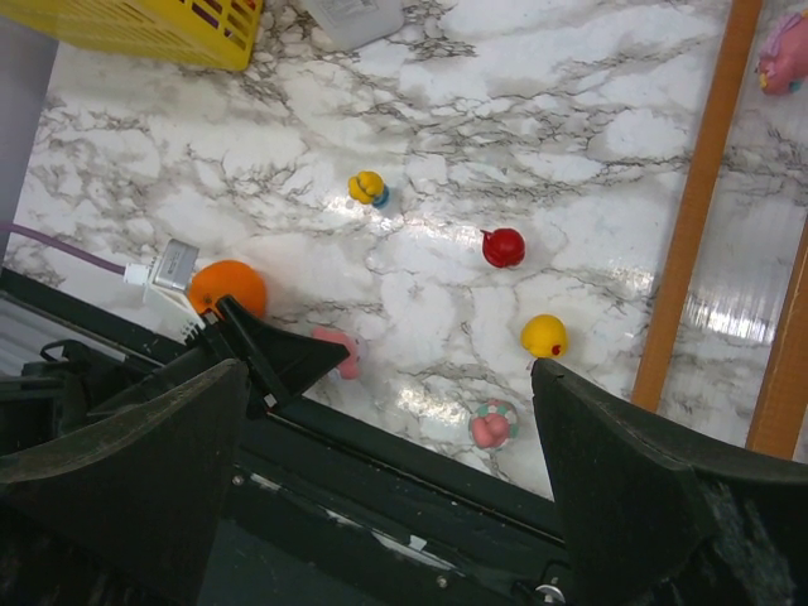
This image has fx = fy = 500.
How far back from the lens is the yellow toy near (543, 337)? Roughly is fine. Tell me briefly.
From where the picture was taken, the yellow toy near (543, 337) is about 40 cm away.
Would you say the yellow toy near (543, 337) is left or right of the gripper? Tell me briefly.
The yellow toy near (543, 337) is positioned to the gripper's right.
Can you see if the orange ball near (222, 278) is left of the fingertips? Return a boolean.
True
